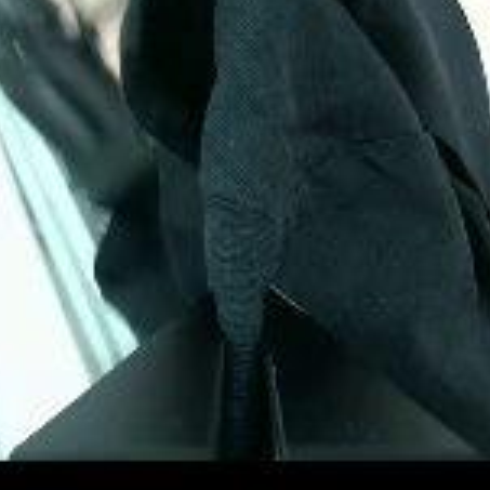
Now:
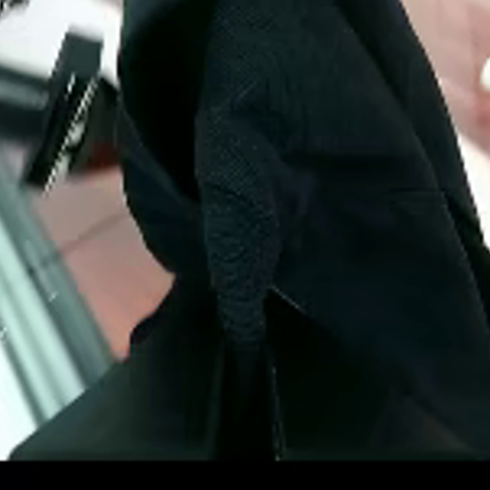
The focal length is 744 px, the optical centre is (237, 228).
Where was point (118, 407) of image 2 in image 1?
on the gripper
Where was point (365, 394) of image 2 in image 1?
on the gripper
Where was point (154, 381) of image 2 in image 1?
on the gripper
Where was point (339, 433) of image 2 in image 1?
on the gripper
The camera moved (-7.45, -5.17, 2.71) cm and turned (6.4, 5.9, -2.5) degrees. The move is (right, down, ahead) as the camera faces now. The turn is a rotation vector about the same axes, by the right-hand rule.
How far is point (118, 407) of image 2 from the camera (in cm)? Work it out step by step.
In image 1: it moves with the camera, so can't triangulate
Depth by eye ≈ 10.6 cm
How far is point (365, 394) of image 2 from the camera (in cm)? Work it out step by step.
In image 1: it moves with the camera, so can't triangulate
Depth by eye ≈ 11.0 cm
